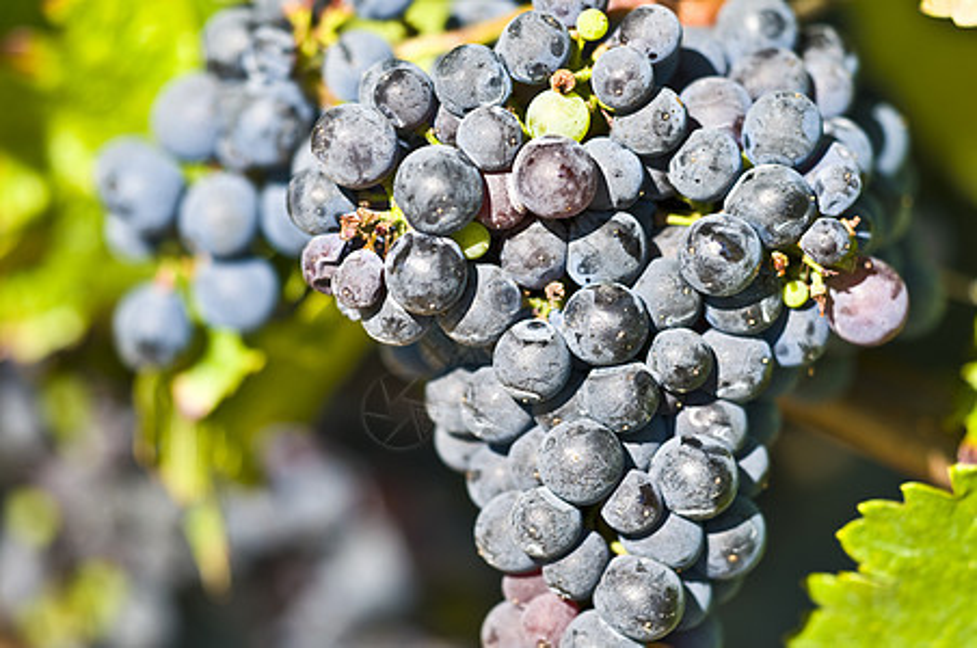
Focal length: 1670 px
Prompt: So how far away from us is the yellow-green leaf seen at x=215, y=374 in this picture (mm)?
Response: Roughly 322 mm.

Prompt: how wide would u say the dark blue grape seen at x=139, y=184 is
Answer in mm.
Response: Best guess: 15 mm.

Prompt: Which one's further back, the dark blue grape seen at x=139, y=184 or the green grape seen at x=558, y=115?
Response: The dark blue grape is the more distant one.

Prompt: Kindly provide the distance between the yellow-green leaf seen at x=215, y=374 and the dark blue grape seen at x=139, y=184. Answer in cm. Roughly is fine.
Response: Somewhere around 4 cm.

